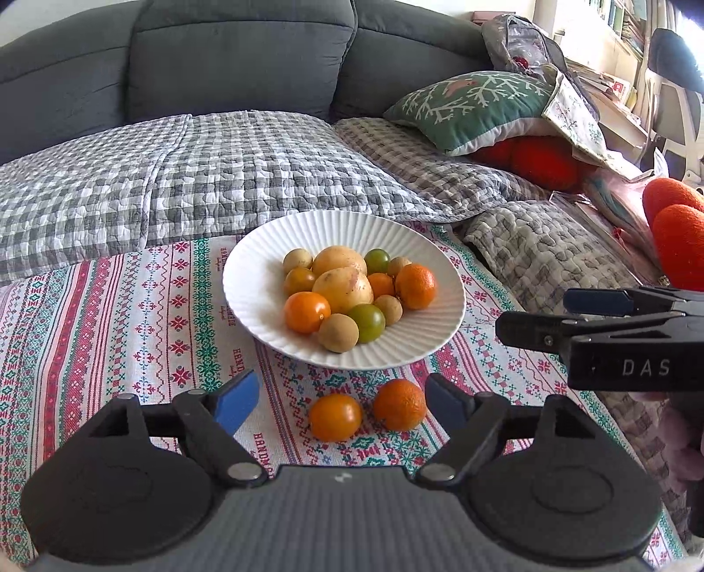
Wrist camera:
**Question:** Which of the spot at x=585, y=175 and the spot at x=153, y=330 is at the front, depth-wise?
**Answer:** the spot at x=153, y=330

**Question:** Could you tell me how far apart the spot at x=298, y=545 and the spot at x=153, y=330 really are?
**Answer:** ~26.3 cm

**Question:** What's the distance to the spot at x=612, y=251 from the camera position?
**Answer:** ~35.2 cm

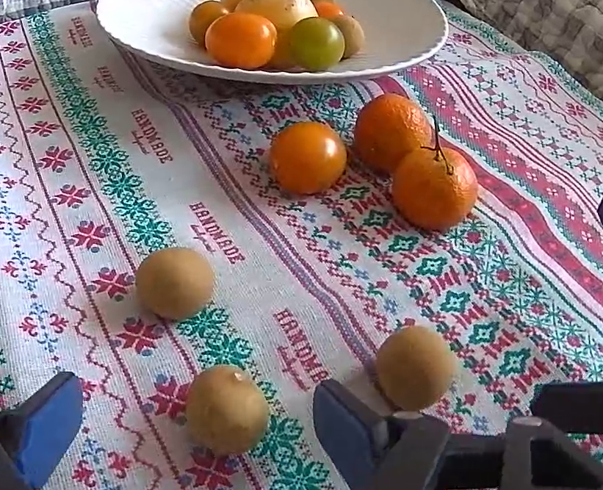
**Question:** Which of the spot at x=600, y=211 and the spot at x=283, y=110 is at the front, depth-wise?
**Answer:** the spot at x=600, y=211

**Question:** Could you tell me how far apart the spot at x=600, y=211 and the spot at x=160, y=369 really are?
**Answer:** ~19.2 cm

**Question:** What's the distance to the spot at x=398, y=97 from the camera position?
**Answer:** ~25.4 cm

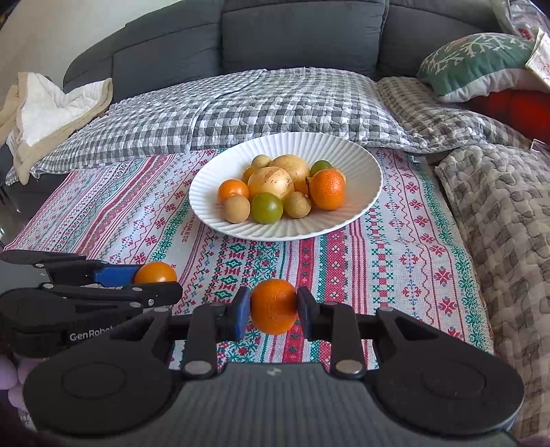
**Question:** Which of the spot at x=141, y=238 and the spot at x=144, y=45 is at the front, depth-wise?
**Answer:** the spot at x=141, y=238

**Question:** Could you tell me how far apart the spot at x=219, y=77 and the spot at x=144, y=45 really are?
**Answer:** ~50.0 cm

**Question:** What's the distance to the spot at x=212, y=153 from the camera position?
**Answer:** ~41.1 cm

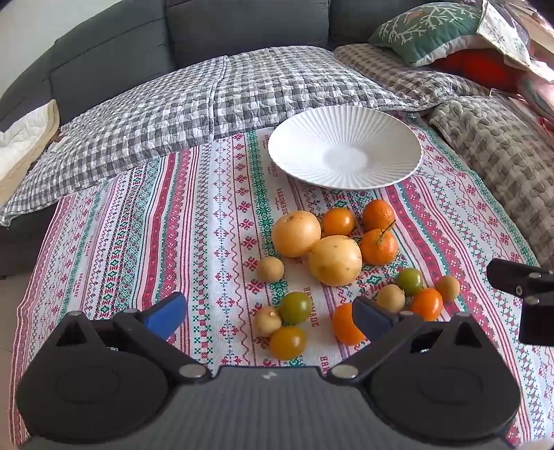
**Question:** Which of the spot at x=162, y=117 and the spot at x=294, y=250 is at the front, depth-wise?
**Answer:** the spot at x=294, y=250

**Question:** Could you tell me how far apart the spot at x=162, y=117 and the spot at x=294, y=250 really are?
**Answer:** ~38.1 cm

**Question:** What's the distance to the spot at x=381, y=141 from the camera position?
**Answer:** ~34.1 cm

